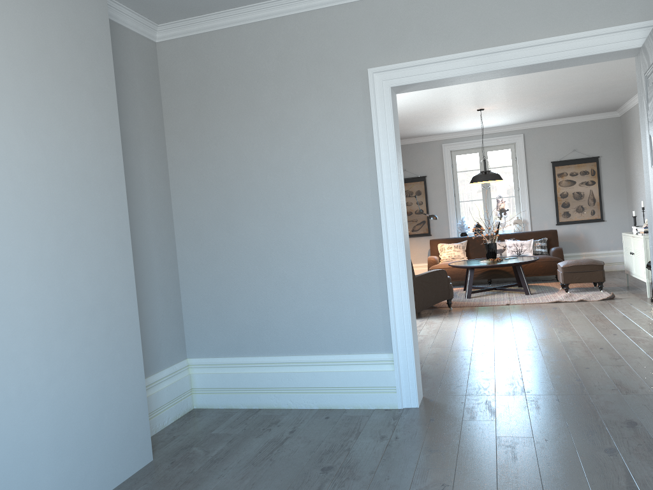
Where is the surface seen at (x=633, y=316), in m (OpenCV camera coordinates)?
(3.20, 0.78, 5.90)

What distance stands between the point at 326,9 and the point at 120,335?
2.41 meters

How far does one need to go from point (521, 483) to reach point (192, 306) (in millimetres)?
2501

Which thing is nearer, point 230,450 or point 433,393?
point 230,450

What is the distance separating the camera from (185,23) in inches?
155

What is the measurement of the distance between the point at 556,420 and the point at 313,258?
1.77m

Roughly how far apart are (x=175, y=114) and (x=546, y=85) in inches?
199

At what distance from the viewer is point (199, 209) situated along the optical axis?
404 cm

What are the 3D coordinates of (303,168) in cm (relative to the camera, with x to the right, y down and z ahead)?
(-15, -49, 381)

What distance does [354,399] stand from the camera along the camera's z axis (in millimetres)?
3746

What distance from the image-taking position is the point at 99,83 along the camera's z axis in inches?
118

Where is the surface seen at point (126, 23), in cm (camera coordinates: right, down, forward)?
(-131, -143, 372)

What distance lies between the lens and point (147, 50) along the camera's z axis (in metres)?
3.96

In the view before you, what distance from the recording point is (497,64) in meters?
3.42

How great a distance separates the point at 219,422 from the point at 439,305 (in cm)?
459

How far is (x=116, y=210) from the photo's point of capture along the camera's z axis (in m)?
3.05

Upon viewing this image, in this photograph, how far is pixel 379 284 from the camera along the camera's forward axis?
12.2 feet

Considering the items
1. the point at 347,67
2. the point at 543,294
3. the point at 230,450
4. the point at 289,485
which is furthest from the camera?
the point at 543,294

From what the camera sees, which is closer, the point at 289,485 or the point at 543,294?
the point at 289,485

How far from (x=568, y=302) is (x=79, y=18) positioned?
20.6ft

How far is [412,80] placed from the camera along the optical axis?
3.56 meters

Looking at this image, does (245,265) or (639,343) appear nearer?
(245,265)

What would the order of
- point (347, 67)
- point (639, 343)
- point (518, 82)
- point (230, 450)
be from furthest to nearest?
1. point (518, 82)
2. point (639, 343)
3. point (347, 67)
4. point (230, 450)
